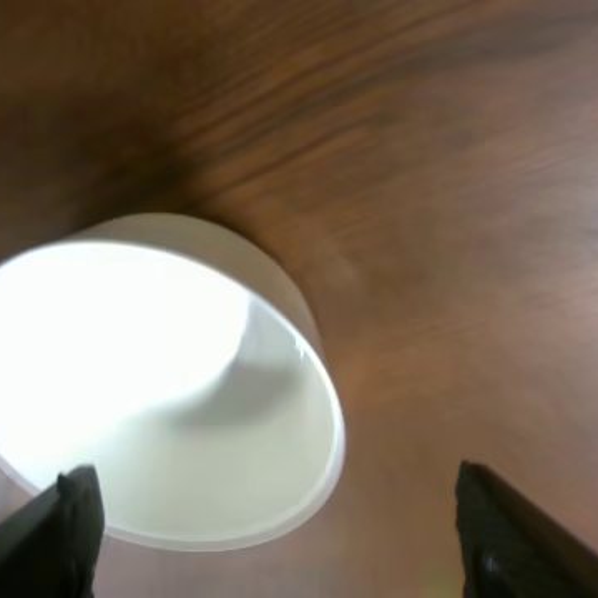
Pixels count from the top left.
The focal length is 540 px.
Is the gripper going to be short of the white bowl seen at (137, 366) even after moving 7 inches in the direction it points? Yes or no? no
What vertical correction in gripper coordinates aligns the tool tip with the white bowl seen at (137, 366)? 1.5 inches down
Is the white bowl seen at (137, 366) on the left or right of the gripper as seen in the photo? left
